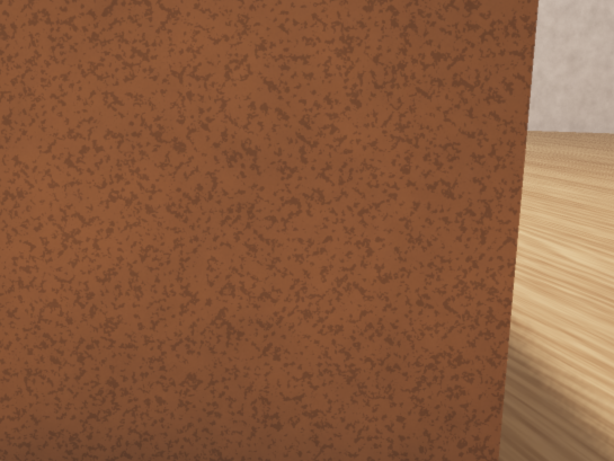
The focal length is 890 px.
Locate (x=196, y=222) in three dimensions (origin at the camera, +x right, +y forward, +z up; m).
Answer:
(-0.038, 0.300, 0.003)

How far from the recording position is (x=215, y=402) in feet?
1.018

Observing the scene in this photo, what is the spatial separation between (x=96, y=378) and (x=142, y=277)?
1.57 inches

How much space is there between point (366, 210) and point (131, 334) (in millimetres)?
92

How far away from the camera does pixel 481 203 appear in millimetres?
301

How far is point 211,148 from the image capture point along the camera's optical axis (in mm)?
296

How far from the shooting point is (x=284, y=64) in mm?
292

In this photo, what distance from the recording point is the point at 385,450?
314mm

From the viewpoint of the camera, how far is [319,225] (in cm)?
30.1

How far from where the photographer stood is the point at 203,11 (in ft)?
0.948

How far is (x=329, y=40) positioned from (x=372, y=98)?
0.078 feet

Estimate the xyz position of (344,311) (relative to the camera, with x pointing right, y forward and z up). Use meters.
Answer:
(0.013, 0.306, -0.028)

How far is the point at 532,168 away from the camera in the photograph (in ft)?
5.858

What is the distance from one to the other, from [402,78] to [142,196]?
0.096 m

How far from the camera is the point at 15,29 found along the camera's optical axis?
0.945 feet

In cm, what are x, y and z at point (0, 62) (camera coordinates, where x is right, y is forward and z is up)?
(-10.3, 29.0, 5.6)
